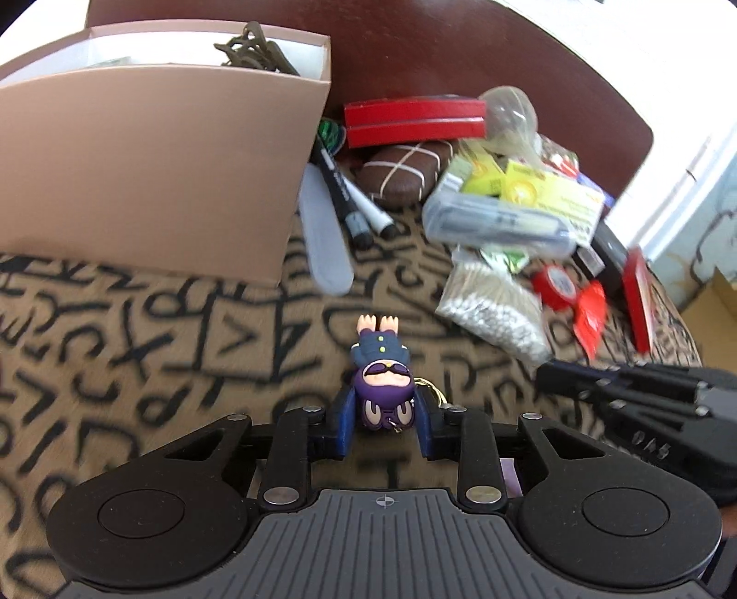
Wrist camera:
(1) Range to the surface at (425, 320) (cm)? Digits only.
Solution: 22.8
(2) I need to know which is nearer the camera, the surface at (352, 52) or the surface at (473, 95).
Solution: surface at (352, 52)
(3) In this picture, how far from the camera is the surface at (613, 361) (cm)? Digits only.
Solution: 29.0
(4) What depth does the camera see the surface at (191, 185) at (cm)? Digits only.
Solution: 13.3
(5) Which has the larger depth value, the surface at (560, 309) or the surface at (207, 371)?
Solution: surface at (560, 309)
